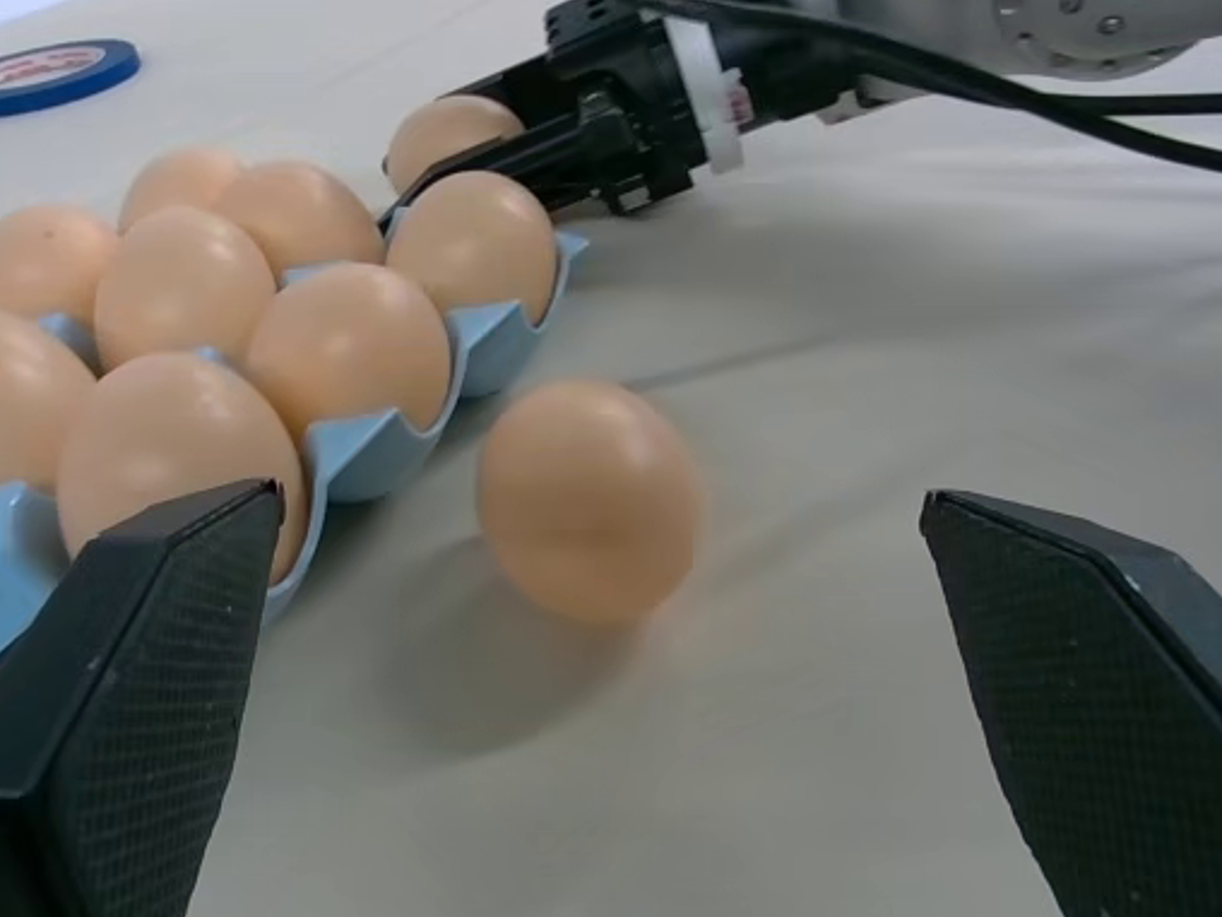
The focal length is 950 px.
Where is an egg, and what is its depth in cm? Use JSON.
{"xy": [590, 489], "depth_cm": 16.7}
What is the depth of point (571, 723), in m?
0.17
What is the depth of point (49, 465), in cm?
18.1
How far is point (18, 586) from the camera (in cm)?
16.0
